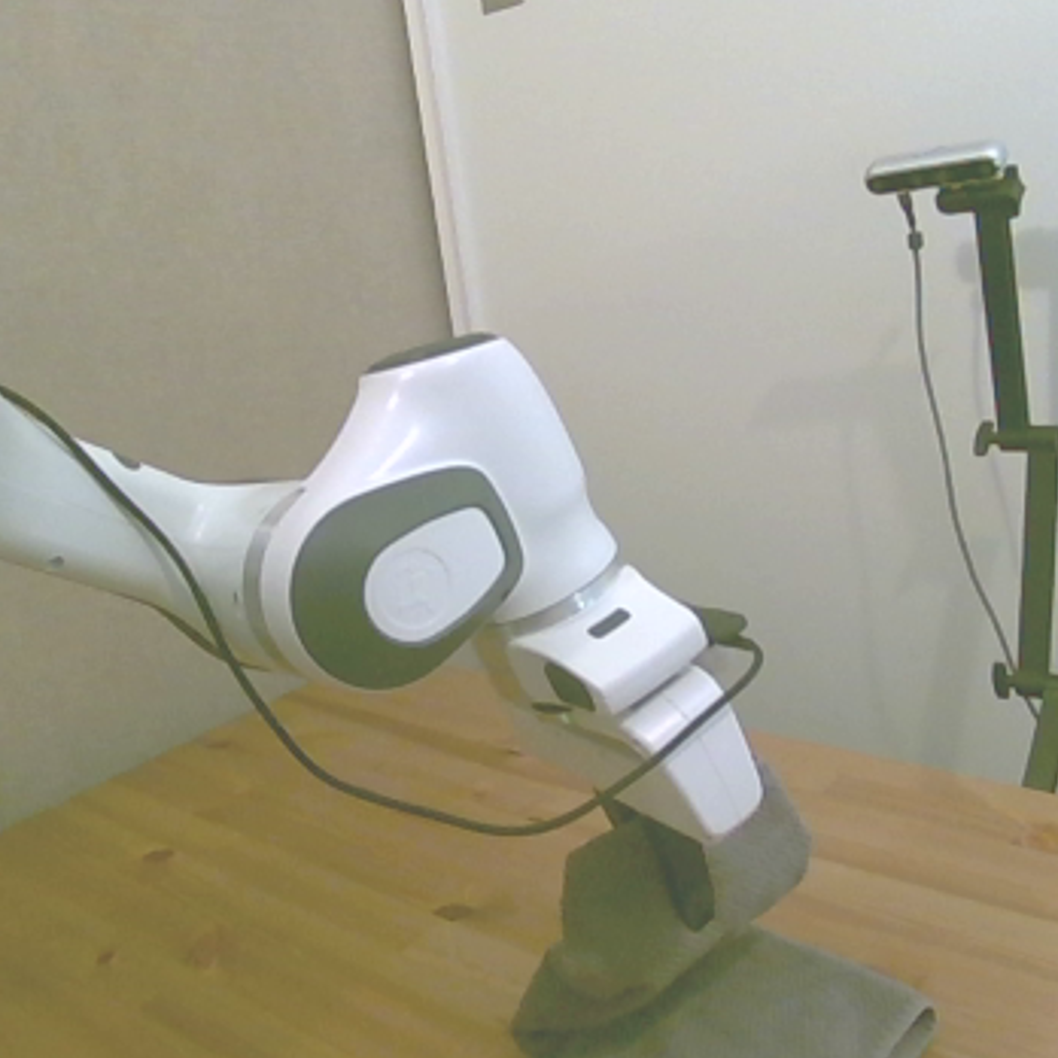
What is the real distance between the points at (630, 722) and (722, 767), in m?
0.047
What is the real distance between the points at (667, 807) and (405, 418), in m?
0.221
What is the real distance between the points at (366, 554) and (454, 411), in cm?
8.3
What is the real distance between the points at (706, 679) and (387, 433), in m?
0.182
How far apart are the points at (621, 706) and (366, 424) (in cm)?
16.9
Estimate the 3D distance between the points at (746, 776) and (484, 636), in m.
0.140
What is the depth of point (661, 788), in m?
0.569
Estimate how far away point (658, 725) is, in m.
0.538
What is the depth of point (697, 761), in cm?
54.1
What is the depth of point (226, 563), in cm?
55.2
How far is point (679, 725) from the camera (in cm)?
54.0
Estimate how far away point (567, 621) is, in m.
0.568
